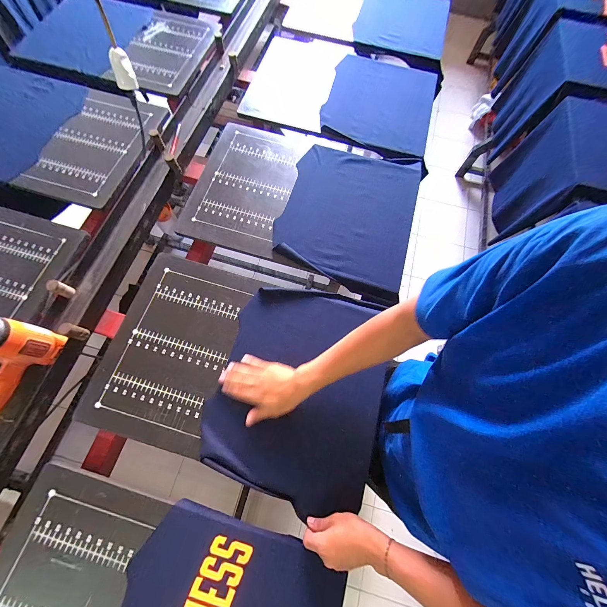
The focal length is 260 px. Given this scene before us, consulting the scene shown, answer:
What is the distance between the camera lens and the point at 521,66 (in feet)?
4.428

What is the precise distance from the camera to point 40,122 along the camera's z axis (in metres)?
0.816

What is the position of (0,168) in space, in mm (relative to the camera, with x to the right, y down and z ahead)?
(-875, -390, 761)

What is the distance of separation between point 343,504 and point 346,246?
1.884ft

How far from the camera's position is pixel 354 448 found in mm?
576

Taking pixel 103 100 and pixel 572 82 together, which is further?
pixel 572 82

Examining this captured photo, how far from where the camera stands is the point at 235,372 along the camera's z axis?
1.829 feet

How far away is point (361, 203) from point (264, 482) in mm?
711

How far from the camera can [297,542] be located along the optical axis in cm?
49.5

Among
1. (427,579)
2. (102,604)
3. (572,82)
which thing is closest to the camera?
(427,579)

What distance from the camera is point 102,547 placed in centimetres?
47.1

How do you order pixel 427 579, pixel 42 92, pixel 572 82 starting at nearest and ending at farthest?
1. pixel 427 579
2. pixel 42 92
3. pixel 572 82

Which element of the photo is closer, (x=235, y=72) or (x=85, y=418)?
(x=85, y=418)

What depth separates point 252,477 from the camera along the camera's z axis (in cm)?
51.2

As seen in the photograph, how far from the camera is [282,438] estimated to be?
1.844ft

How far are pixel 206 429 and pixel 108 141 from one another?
2.924 feet

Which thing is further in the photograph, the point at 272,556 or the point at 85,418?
the point at 85,418

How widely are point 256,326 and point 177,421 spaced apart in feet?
0.818

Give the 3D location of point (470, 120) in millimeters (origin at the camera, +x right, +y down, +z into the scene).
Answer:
(1306, -1431, 2065)

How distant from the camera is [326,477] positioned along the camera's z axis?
1.768 feet

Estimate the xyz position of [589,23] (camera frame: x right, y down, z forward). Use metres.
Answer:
(1.203, -1.180, 1.108)

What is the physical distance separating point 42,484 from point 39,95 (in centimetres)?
111.8

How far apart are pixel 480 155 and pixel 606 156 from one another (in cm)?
92.0
